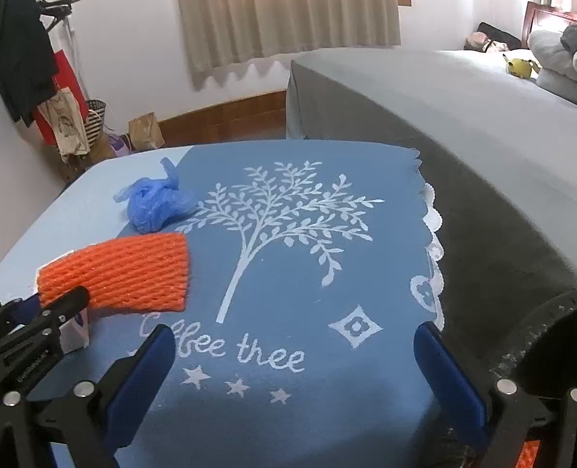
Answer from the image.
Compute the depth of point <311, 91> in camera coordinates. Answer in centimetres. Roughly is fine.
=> 127 centimetres
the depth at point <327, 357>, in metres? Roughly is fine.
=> 0.17 metres
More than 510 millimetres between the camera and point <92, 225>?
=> no
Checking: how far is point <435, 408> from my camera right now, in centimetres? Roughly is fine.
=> 13 centimetres
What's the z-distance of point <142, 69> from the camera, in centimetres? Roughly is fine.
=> 167 centimetres
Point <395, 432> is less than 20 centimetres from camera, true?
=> yes
